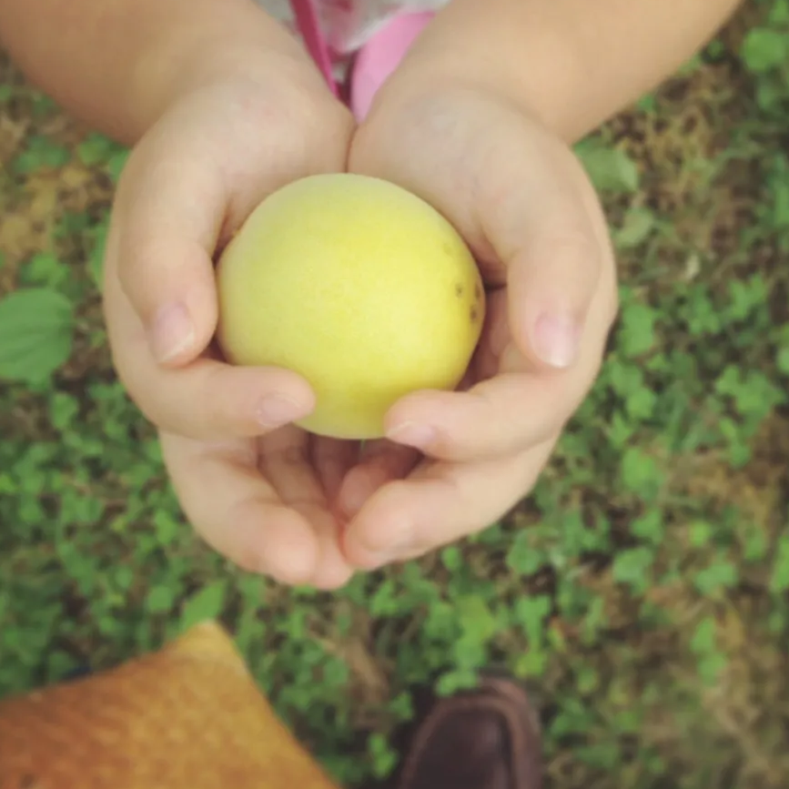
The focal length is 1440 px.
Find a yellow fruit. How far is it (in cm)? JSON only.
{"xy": [351, 298], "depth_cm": 26.7}
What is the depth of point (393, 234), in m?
0.272
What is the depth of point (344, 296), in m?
0.267
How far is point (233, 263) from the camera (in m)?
0.278
